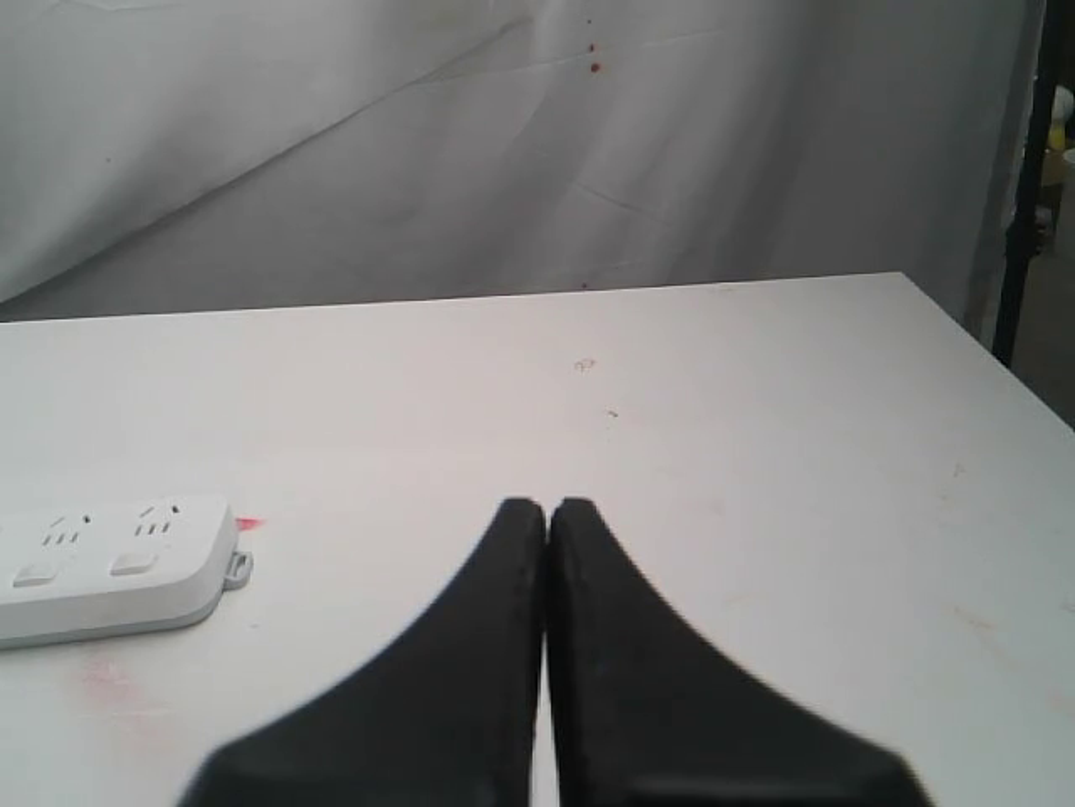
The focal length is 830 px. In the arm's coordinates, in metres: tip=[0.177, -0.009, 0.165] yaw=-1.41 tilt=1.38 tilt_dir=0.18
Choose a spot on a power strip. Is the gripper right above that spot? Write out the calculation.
Power strip: at (110, 570)
Where the gripper would land: below the picture
Offset right in the picture ≈ -0.198 m
Offset up in the picture ≈ 0.184 m
Picture right, in the arm's axes = (cos(yaw), sin(yaw)) = (cos(-1.41), sin(-1.41)) = (0.160, -0.987)
Picture up, in the arm's axes = (-sin(yaw), cos(yaw)) = (0.987, 0.160)
Move = offset right × picture right + offset up × picture up = -0.198 × (0.160, -0.987) + 0.184 × (0.987, 0.160) = (0.150, 0.225) m
Goal = tip + move = (0.177, -0.009) + (0.150, 0.225) = (0.327, 0.216) m
Length of the move = √(0.150² + 0.225²) = 0.270 m
Lined up (within 0.02 m)? 0.270 ≥ 0.02, so no
